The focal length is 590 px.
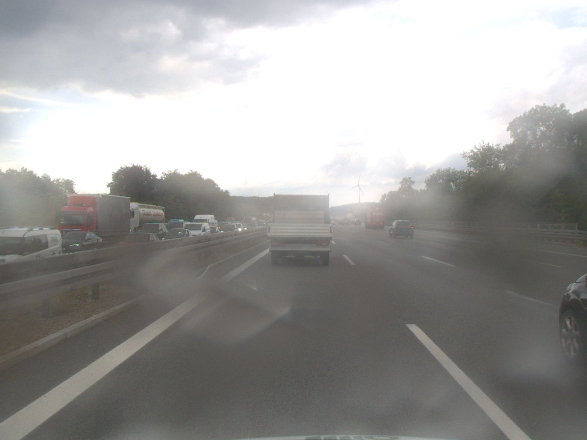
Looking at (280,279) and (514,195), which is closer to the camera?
(280,279)

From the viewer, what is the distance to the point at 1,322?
860 cm

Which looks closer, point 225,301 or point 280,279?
point 225,301

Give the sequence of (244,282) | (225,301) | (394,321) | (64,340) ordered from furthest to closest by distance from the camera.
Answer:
(244,282) > (225,301) > (394,321) > (64,340)

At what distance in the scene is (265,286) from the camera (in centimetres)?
1340

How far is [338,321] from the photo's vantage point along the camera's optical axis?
8949 mm

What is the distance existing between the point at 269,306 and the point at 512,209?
6764 centimetres

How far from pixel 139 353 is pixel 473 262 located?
16543 millimetres

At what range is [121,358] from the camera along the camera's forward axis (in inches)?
260

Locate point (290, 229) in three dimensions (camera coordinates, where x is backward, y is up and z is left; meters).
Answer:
(-17.24, -0.26, 0.10)

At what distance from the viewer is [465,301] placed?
11.2 m

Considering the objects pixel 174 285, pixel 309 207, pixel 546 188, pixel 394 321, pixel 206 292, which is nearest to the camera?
pixel 394 321

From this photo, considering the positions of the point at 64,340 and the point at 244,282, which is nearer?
the point at 64,340

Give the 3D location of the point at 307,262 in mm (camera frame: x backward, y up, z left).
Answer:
(-21228, -1461, -499)

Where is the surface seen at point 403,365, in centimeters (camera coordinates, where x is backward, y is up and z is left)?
(-618, -146, -115)

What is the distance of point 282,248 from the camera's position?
17640mm

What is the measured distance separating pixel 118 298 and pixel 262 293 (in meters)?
2.81

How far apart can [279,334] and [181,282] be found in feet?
21.3

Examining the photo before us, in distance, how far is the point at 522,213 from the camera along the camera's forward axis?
73291 millimetres

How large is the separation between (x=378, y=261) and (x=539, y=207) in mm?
54241

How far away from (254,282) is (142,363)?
7.90m

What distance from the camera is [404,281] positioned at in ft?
48.1

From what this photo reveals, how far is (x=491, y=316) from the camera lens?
9.22 meters
